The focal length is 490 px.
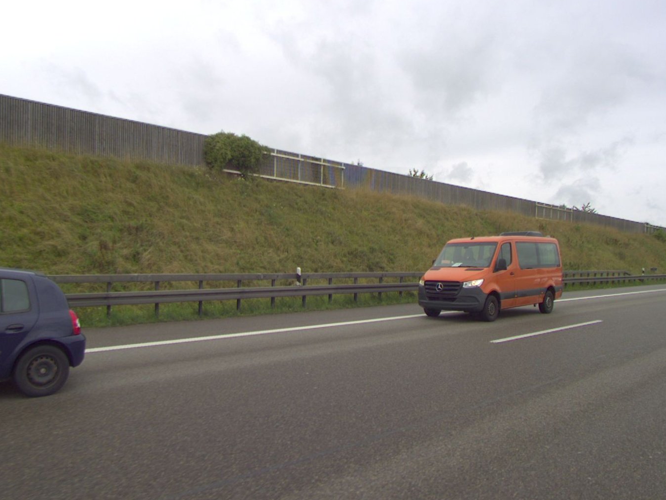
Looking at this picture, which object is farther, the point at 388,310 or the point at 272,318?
the point at 388,310

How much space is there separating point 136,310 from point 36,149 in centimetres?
1074

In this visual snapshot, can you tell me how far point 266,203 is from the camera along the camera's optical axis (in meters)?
26.7

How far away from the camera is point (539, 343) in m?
9.76

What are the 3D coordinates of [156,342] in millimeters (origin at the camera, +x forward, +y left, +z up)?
(8859, 3295, -1646)

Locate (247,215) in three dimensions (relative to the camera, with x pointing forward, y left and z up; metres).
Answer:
(24.68, 4.38, 1.70)

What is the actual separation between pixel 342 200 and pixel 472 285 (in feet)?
62.4

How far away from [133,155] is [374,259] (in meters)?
13.4

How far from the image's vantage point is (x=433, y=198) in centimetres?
4325

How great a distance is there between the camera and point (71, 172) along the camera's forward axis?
66.6 feet

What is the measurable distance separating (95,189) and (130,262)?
4.94 m

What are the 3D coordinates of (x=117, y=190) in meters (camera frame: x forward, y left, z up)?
(21.05, 9.54, 2.54)

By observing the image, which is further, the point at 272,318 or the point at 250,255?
the point at 250,255

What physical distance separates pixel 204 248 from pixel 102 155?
300 inches

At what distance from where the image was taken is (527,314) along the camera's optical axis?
15.1m

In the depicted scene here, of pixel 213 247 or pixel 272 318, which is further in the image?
pixel 213 247

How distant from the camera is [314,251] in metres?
24.2

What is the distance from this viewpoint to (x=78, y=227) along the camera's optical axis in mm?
17507

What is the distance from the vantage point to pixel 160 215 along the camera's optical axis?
20924mm

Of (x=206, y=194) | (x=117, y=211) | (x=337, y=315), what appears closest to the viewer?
(x=337, y=315)

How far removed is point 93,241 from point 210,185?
9.17 meters

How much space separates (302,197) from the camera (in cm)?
2955

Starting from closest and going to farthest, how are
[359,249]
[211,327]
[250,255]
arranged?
1. [211,327]
2. [250,255]
3. [359,249]
